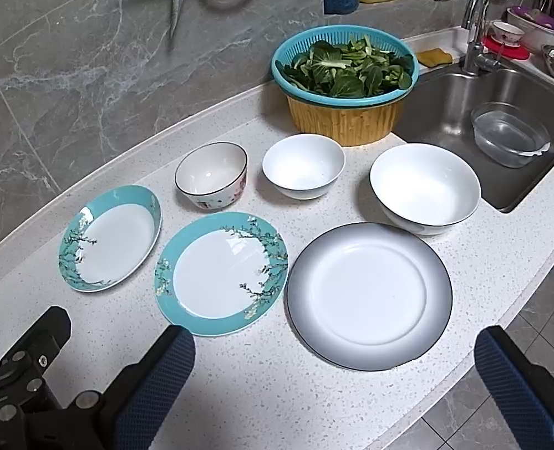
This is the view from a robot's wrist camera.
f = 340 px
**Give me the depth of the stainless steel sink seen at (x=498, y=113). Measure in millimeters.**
695 millimeters.

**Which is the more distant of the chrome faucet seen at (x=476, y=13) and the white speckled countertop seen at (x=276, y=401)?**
The chrome faucet.

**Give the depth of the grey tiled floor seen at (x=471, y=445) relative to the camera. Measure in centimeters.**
71.9 centimeters.

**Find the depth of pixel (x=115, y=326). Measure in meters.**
0.416 meters.

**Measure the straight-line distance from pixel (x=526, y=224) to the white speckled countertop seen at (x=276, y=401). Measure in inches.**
16.5 inches.

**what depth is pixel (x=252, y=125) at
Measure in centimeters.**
65.7 centimeters.

